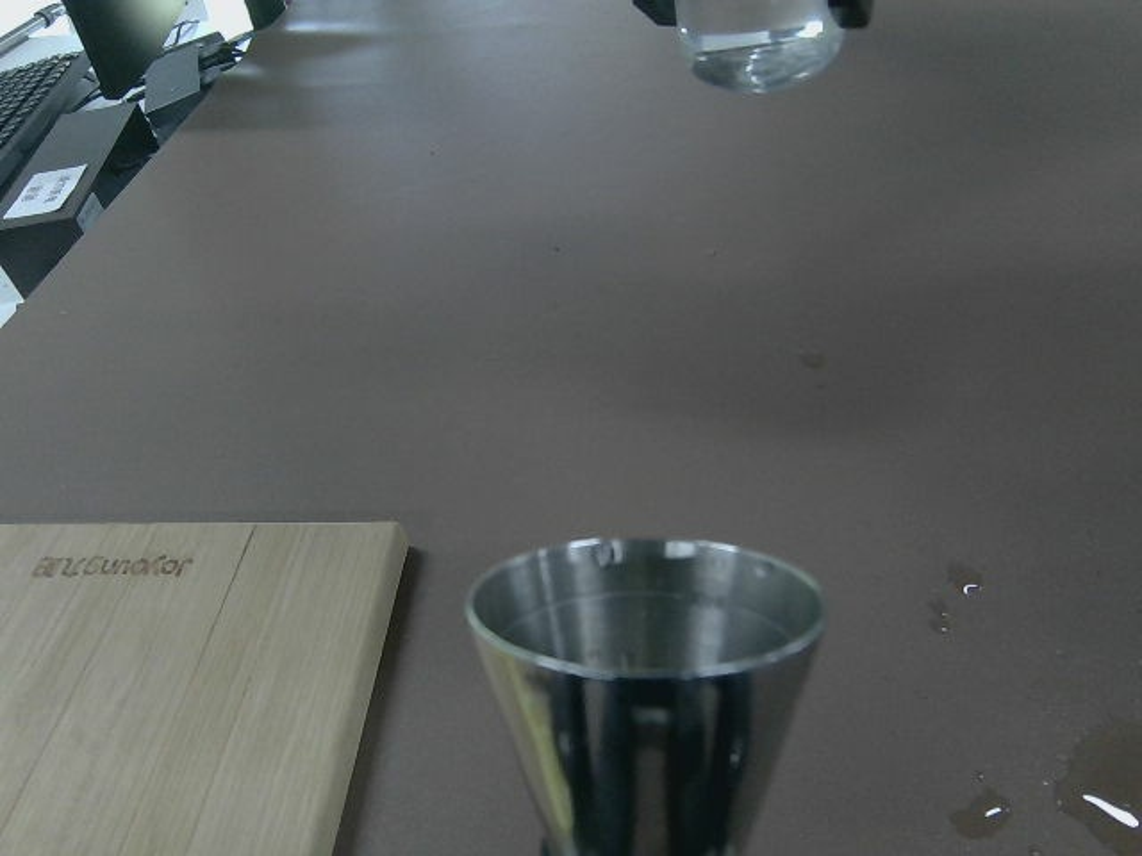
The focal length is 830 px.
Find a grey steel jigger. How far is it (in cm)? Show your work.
Pixel: (648, 749)
Edge pixels: (496, 698), (794, 698)
Size in pixels = 794 − 496 = 298 px
Real size ≈ 4.0 cm
Depth = focal length × real size ÷ size in pixels = 830 × 4.0 ÷ 298 = 11.1 cm
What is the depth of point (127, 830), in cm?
26.7
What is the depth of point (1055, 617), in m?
0.305
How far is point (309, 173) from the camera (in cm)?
61.3
